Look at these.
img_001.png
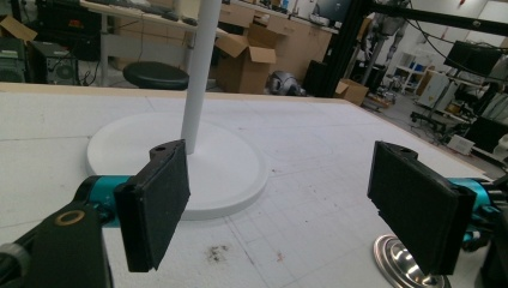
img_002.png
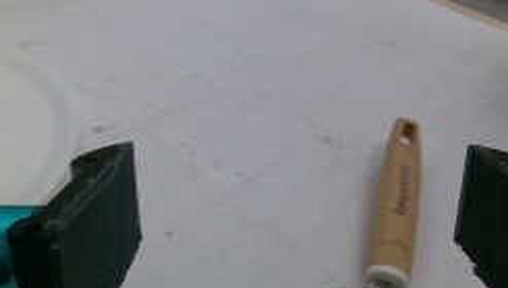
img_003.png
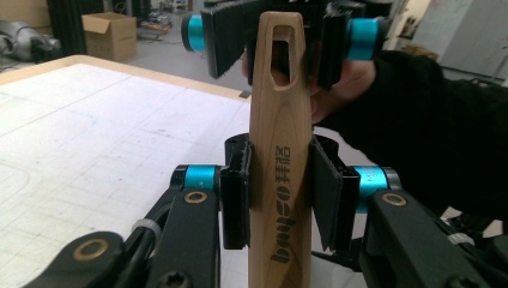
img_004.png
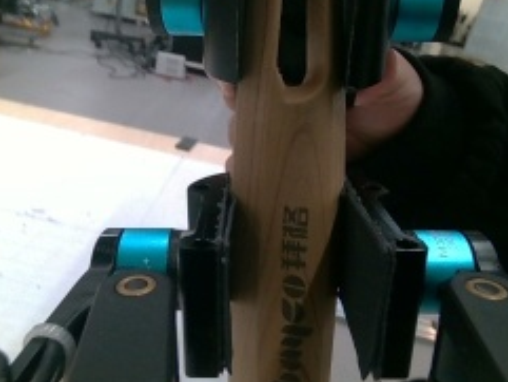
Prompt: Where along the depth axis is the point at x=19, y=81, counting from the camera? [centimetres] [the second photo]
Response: 28.1 centimeters

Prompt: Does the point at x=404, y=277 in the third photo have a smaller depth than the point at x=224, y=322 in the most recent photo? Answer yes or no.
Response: yes

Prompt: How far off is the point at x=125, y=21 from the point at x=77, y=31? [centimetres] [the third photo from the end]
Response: 4.4 centimeters

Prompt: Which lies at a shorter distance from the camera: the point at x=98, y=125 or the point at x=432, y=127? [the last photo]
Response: the point at x=432, y=127

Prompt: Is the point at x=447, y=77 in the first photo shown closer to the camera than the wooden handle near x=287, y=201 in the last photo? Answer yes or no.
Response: no

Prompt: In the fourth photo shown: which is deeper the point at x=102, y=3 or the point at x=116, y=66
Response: the point at x=102, y=3

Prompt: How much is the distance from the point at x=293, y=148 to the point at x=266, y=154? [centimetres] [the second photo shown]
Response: 2.0 centimeters

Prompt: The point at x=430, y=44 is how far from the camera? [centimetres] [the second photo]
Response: 47.0 centimeters

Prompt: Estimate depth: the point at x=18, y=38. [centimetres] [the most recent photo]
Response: 337.7 centimeters

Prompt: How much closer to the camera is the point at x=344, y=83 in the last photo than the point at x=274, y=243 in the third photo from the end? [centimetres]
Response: 14.1 centimeters

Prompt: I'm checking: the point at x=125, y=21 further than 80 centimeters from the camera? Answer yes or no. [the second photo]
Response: no

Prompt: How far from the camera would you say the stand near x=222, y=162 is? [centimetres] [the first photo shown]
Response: 32.0 centimeters

